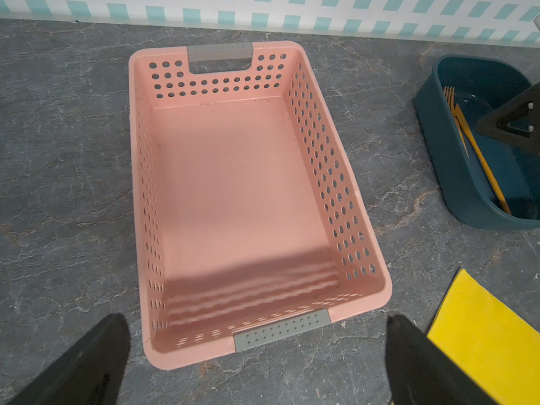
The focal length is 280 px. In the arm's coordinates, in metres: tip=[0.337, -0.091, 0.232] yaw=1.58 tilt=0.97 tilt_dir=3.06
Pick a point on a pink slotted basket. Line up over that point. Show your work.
Pink slotted basket: at (262, 262)
Going straight down, the gripper lands at: (227, 334)
Error right in the picture ≈ 0.041 m
Error up in the picture ≈ 0.067 m
Picture right, in the arm's axes = (cos(yaw), sin(yaw)) = (cos(1.58), sin(1.58)) = (-0.009, 1.000)
Picture up, in the arm's axes = (-sin(yaw), cos(yaw)) = (-1.000, -0.009)
Move = error right × picture right + error up × picture up = 0.041 × (-0.009, 1.000) + 0.067 × (-1.000, -0.009) = (-0.067, 0.040) m
Goal = tip + move = (0.337, -0.091) + (-0.067, 0.040) = (0.270, -0.051) m
Length of the move = √((-0.067)² + 0.040²) = 0.078 m
Lined up already (within 0.02 m)? 0.078 ≥ 0.02, so no
